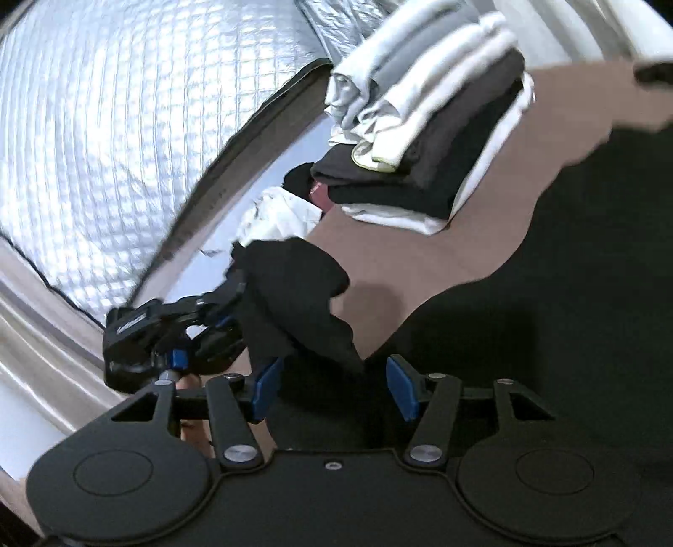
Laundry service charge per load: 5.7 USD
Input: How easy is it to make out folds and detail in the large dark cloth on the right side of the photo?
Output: It is hard, because the cloth looks almost uniformly dark with very little visible detail.
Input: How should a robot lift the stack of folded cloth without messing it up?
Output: It should support the stack from underneath and keep it level so the folded layers don't slide apart.
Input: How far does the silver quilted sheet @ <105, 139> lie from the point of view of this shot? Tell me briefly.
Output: 741 mm, roughly.
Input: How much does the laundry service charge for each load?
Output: The laundry service charges 5.7 USD per load.
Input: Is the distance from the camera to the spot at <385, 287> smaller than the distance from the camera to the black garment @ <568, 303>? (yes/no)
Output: no
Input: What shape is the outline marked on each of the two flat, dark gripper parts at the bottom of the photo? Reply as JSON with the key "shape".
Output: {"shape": "oval"}
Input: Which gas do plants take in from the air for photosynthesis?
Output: Carbon dioxide
